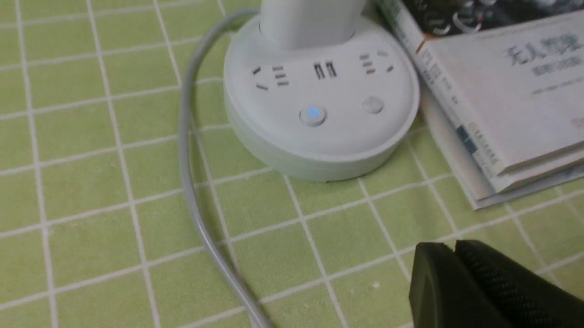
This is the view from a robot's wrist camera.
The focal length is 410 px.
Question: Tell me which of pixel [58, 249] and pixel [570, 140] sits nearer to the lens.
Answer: pixel [58, 249]

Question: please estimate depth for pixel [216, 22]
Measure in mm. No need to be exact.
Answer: 316 millimetres

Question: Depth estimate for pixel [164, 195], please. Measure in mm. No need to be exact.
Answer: 249 millimetres

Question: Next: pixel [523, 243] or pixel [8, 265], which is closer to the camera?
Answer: pixel [8, 265]

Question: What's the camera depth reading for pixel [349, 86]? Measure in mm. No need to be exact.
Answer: 269 millimetres

